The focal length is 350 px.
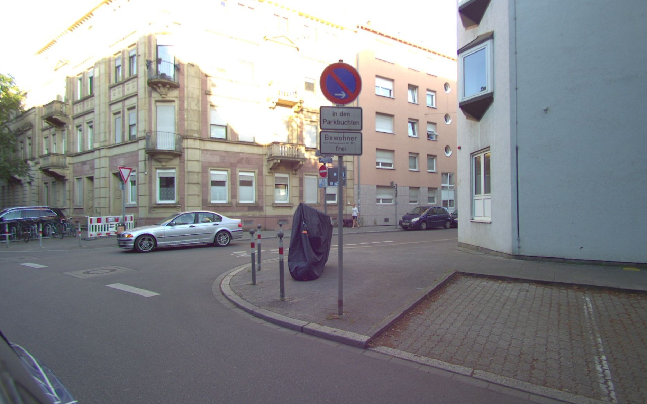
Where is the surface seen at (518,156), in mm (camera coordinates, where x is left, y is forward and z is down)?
(-4845, 8709, -1111)

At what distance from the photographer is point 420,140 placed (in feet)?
94.2

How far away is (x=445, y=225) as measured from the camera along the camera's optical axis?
24413mm

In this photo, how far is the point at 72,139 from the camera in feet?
78.4

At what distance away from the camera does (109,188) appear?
817 inches

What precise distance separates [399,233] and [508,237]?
12470 millimetres

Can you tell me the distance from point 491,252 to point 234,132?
1513 cm

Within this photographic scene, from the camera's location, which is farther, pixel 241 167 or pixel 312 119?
pixel 241 167

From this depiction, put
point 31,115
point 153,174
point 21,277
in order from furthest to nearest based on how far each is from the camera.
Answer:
point 31,115 > point 153,174 > point 21,277

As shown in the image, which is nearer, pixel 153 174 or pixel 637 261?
pixel 637 261

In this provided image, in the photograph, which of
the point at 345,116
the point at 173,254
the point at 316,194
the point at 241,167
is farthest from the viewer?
the point at 316,194

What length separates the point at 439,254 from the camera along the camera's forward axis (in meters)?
9.99

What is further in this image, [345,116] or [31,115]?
[31,115]

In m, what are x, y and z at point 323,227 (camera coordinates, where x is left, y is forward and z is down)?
(0.00, 7.33, 0.54)

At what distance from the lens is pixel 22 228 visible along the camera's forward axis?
15.5 metres

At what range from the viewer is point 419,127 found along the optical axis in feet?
94.5

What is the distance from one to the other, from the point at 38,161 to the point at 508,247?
110 ft

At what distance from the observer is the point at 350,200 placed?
80.3 ft

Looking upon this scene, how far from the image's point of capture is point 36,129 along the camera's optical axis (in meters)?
27.6

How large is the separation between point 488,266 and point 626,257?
2811 mm

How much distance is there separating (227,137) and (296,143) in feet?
14.5

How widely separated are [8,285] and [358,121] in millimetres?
7425

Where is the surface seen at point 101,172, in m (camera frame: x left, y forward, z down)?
(13.73, 21.04, -1.77)
